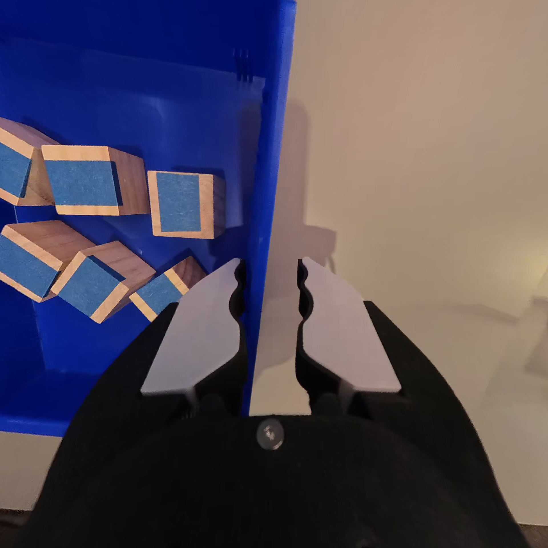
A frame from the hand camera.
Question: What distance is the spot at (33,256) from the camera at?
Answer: 15.0 centimeters

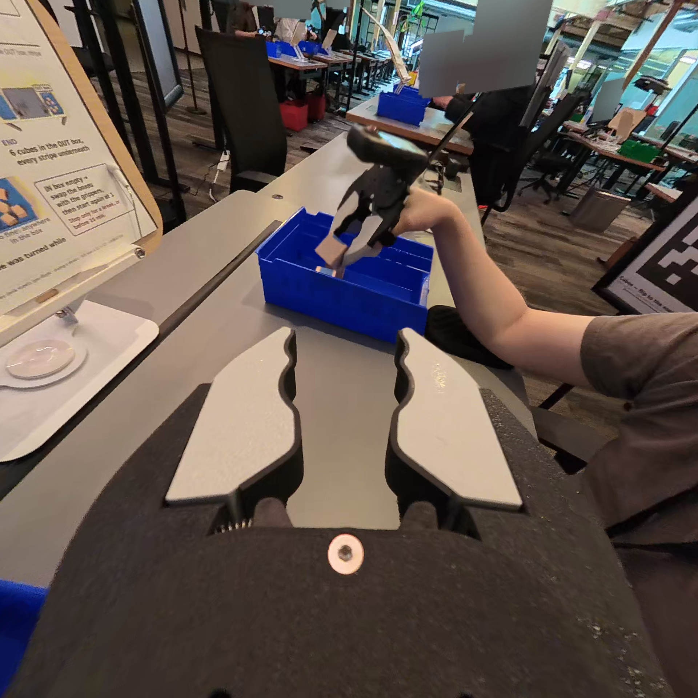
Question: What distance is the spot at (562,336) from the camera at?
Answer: 43.7 centimeters

